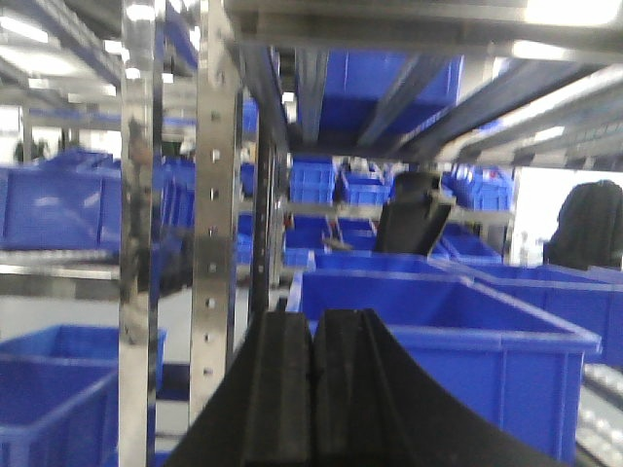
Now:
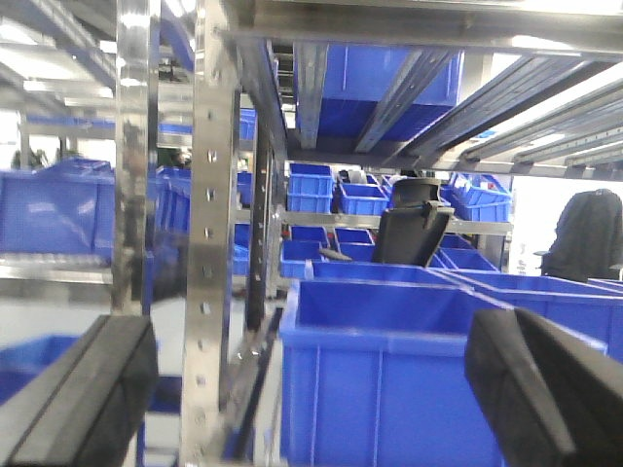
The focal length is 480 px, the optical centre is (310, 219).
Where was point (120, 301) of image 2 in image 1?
[127, 293]
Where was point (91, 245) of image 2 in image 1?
[98, 238]
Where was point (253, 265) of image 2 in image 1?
[256, 257]
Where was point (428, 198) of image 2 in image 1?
[430, 191]
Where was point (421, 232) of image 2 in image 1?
[423, 222]
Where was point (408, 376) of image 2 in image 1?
hidden
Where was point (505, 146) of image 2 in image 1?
[506, 138]
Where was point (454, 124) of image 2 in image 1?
[454, 118]
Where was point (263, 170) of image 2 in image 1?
[265, 165]
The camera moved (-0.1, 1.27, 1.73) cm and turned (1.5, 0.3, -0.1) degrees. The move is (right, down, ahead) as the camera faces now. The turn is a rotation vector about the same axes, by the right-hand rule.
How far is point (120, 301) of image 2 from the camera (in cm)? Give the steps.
Same point in image 1: (127, 293)
Lens distortion: small
Without the rotation = (127, 293) rotated by (-1.5, -0.3, 0.1) degrees = (123, 306)
Disparity in y = 306 - 301 = 5 px, too small to triangulate
Depth by eye ~ 59.9 cm
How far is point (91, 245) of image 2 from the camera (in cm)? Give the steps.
Same point in image 1: (98, 238)
Lens distortion: small
Without the rotation = (98, 238) rotated by (-1.5, -0.3, 0.1) degrees = (95, 250)
Disparity in y = 250 - 245 = 5 px, too small to triangulate
Depth by eye ~ 93.3 cm
